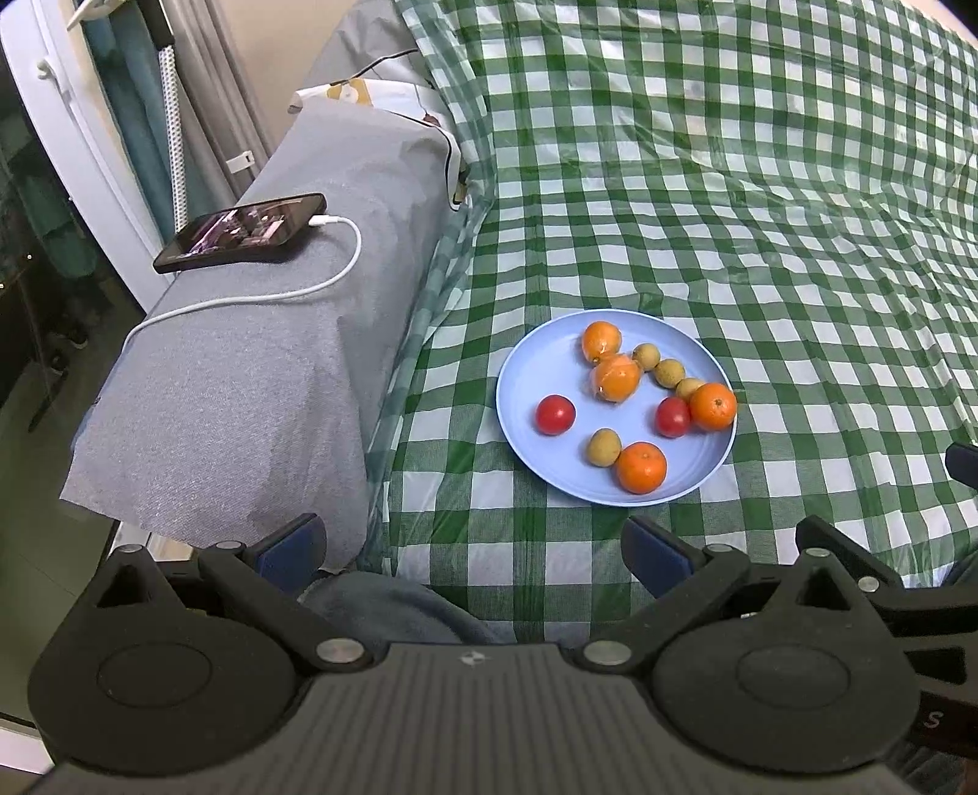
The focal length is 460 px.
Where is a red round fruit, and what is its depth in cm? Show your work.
Location: (555, 412)
Endpoints: (555, 394), (555, 435)
Apparent span = 435 - 394 = 41 px
Real span ≈ 3.1 cm
Depth = focal length * real span / apparent span = 460 * 3.1 / 41 = 34.8 cm
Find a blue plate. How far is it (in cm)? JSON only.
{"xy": [548, 362], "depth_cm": 39.1}
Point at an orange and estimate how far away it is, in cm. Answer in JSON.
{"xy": [640, 468], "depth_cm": 30.2}
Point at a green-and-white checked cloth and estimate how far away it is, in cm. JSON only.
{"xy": [755, 175], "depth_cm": 52.9}
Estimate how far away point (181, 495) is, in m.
0.202
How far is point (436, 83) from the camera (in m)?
0.489
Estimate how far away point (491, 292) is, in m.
0.474
